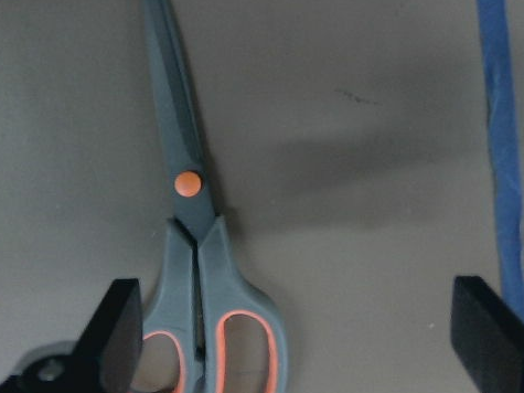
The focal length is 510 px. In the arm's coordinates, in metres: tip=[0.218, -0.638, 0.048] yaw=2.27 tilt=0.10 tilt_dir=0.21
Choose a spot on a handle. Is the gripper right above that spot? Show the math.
Handle: pixel (230, 296)
Where the gripper would land: (289, 264)
Offset right in the picture ≈ -0.023 m
Offset up in the picture ≈ -0.009 m
Picture right, in the arm's axes = (cos(yaw), sin(yaw)) = (cos(2.27), sin(2.27)) = (-0.644, 0.765)
Picture up, in the arm's axes = (-sin(yaw), cos(yaw)) = (-0.765, -0.644)
Move = offset right * picture right + offset up * picture up = -0.023 * (-0.644, 0.765) + (-0.009) * (-0.765, -0.644) = (0.022, -0.012) m
Target = tip + move = (0.218, -0.638) + (0.022, -0.012) = (0.240, -0.650) m
Distance to move = sqrt(0.022^2 + (-0.012)^2) = 0.025 m
Lined up (within 0.02 m)? 0.025 >= 0.02, so no
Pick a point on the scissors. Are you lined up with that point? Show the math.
Scissors: pixel (200, 268)
Where the gripper would land: (289, 264)
Offset right in the picture ≈ -0.035 m
Offset up in the picture ≈ 0.002 m
Picture right, in the arm's axes = (cos(yaw), sin(yaw)) = (cos(2.27), sin(2.27)) = (-0.644, 0.765)
Picture up, in the arm's axes = (-sin(yaw), cos(yaw)) = (-0.765, -0.644)
Move = offset right * picture right + offset up * picture up = -0.035 * (-0.644, 0.765) + 0.002 * (-0.765, -0.644) = (0.021, -0.028) m
Target = tip + move = (0.218, -0.638) + (0.021, -0.028) = (0.239, -0.666) m
Distance to move = sqrt(0.021^2 + (-0.028)^2) = 0.035 m
Lined up (within 0.02 m)? 0.035 >= 0.02, so no
